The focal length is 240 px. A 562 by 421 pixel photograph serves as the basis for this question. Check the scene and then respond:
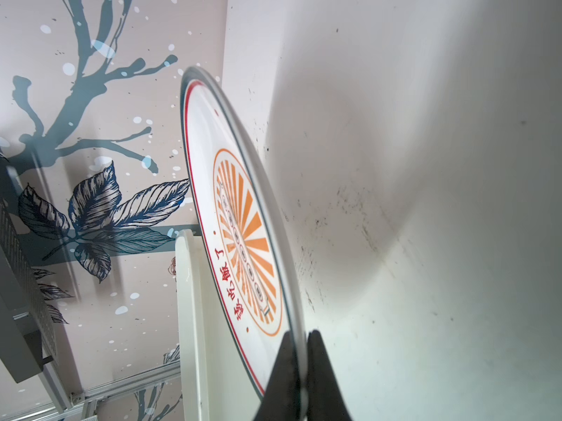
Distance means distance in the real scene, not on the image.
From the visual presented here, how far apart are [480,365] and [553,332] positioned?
3.1 cm

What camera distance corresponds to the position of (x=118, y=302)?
73.8 cm

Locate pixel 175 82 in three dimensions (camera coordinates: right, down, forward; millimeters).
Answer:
(-207, -239, 489)

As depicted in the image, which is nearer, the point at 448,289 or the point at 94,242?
the point at 448,289

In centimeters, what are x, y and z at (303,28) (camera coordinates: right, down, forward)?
(2.1, -15.1, 20.6)

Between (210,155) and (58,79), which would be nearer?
(210,155)

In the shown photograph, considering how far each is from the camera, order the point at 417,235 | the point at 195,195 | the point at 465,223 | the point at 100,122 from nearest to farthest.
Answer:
the point at 465,223, the point at 417,235, the point at 195,195, the point at 100,122

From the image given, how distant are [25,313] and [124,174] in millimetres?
282

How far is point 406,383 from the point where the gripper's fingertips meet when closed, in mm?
80

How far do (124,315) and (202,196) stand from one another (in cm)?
75.4

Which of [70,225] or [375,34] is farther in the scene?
[70,225]

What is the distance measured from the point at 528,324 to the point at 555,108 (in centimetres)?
7.1

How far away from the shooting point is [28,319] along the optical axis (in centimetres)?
47.5

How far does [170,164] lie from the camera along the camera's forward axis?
576mm

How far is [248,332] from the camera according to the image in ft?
0.589

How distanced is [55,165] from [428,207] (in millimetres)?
649

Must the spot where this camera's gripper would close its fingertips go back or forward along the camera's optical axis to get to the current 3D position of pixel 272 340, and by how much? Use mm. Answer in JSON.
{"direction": "forward", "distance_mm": 54}

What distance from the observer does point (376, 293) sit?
14.3 cm

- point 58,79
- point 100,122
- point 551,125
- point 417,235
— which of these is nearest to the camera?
point 551,125

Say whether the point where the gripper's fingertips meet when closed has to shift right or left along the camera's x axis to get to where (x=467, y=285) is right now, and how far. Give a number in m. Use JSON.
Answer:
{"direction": "right", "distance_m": 0.073}

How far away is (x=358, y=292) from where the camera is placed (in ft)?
0.520

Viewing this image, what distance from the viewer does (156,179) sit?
0.584 metres

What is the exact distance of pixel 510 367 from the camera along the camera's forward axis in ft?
0.273

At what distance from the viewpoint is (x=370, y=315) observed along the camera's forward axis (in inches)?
5.87

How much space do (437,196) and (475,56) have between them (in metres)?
0.056

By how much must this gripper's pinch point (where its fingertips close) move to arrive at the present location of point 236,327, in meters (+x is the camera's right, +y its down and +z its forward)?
(-0.042, 0.038, 0.099)

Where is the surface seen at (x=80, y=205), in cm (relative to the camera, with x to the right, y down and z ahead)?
(-43.4, -1.2, 56.0)
